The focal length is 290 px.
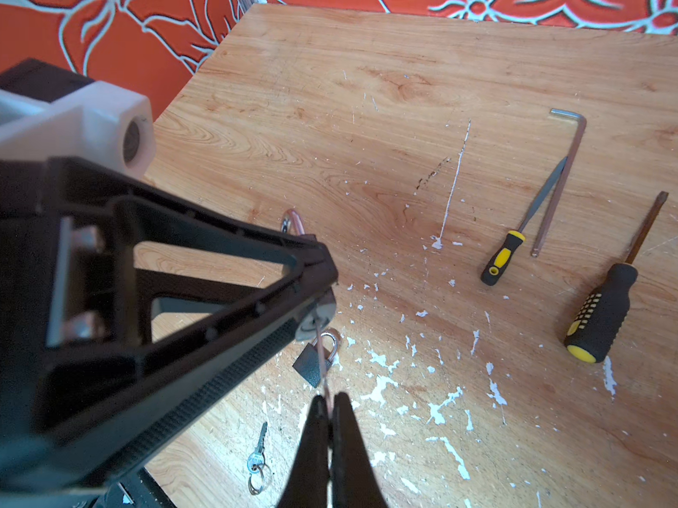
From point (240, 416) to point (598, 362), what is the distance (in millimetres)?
328

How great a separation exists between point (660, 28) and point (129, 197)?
2.063 ft

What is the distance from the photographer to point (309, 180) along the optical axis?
1.309 feet

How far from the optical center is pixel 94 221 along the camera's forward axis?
0.214ft

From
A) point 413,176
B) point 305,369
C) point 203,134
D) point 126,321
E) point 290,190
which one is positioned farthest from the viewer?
point 203,134

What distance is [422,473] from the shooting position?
0.25 m

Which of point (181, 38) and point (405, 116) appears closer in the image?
point (405, 116)

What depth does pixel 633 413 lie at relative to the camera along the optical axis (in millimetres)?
238

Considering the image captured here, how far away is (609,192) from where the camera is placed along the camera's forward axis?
12.06 inches

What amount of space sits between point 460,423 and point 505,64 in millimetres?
434

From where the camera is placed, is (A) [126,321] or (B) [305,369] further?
(B) [305,369]

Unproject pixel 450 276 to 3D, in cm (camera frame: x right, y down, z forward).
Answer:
(11.8, 2.2, 30.9)

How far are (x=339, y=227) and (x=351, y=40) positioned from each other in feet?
1.16

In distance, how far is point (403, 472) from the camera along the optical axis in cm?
25.5

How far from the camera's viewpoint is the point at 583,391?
0.25 metres

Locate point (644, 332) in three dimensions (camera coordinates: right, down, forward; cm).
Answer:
(26.4, 6.3, 25.6)

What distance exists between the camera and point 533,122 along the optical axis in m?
0.36

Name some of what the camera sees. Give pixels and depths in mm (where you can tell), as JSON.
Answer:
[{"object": "thin key", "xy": [322, 356]}, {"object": "hex key", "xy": [571, 159], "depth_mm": 324}, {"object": "held padlock", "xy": [317, 313], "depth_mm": 102}]
